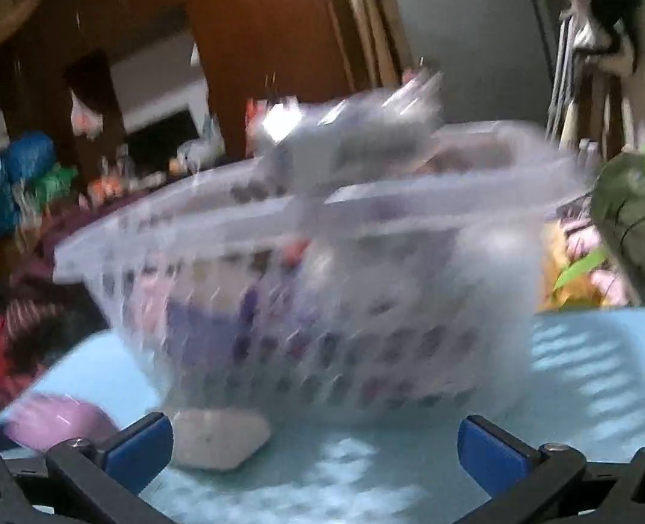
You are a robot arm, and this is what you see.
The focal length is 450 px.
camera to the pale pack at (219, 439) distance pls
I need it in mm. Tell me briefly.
Looks like 224 mm.
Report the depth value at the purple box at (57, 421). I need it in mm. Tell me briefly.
Approximately 177 mm.
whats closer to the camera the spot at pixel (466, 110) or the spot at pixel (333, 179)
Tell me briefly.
Looks like the spot at pixel (333, 179).
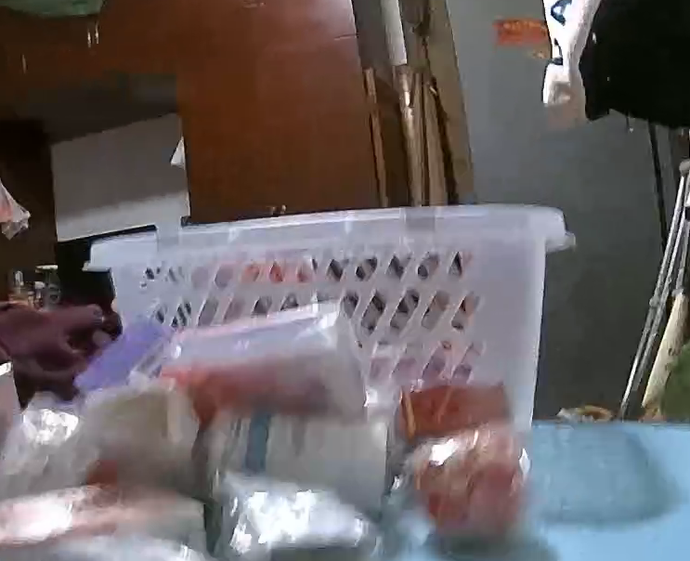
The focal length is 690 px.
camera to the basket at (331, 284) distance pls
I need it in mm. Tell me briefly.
Looks like 363 mm.
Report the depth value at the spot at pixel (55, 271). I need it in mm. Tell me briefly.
Approximately 3312 mm.
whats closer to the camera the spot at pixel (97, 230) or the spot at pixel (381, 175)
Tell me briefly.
Looks like the spot at pixel (381, 175).
